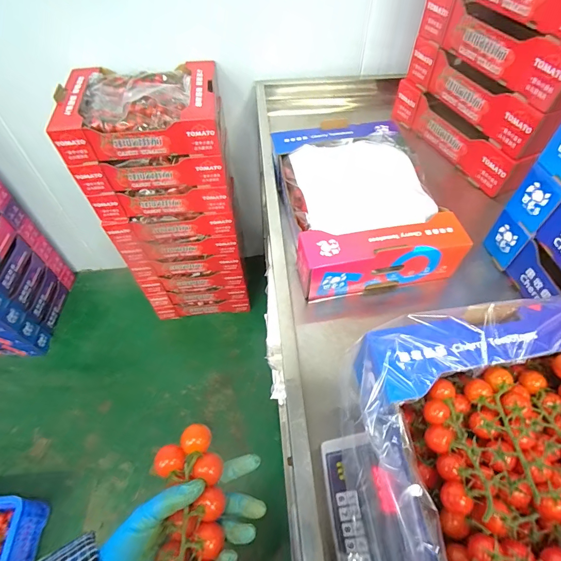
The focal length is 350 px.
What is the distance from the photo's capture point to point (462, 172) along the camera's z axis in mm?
896

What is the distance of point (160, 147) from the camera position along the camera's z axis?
2.999 ft

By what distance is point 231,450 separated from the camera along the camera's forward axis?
126.8 centimetres

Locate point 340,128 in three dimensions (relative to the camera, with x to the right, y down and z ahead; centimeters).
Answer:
(13.8, -35.2, 82.1)

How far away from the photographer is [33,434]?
4.362 feet

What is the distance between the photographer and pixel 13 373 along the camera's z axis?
4.881ft

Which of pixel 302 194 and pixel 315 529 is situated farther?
pixel 302 194

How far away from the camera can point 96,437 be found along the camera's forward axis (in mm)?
1374

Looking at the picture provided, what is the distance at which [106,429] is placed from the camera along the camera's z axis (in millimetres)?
1395

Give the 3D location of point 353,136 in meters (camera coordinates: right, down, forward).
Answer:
(0.166, -0.326, 0.806)

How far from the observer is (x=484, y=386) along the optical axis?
1.221 ft

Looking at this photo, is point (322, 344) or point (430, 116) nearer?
point (322, 344)

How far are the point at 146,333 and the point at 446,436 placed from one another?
1.459 metres

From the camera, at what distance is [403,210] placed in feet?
2.236

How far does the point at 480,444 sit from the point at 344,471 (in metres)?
0.179

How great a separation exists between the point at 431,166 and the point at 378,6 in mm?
471

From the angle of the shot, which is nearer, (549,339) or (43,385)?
(549,339)

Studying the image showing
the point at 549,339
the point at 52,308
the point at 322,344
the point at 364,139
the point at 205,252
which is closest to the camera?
the point at 549,339

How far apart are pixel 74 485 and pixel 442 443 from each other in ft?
4.669

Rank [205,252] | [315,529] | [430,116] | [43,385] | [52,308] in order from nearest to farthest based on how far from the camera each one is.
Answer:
[315,529] < [430,116] < [205,252] < [43,385] < [52,308]

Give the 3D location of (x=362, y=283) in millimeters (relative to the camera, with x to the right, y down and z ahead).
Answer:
(156, 6, 674)

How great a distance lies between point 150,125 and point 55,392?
1.145m

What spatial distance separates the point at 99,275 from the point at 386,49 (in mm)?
1549
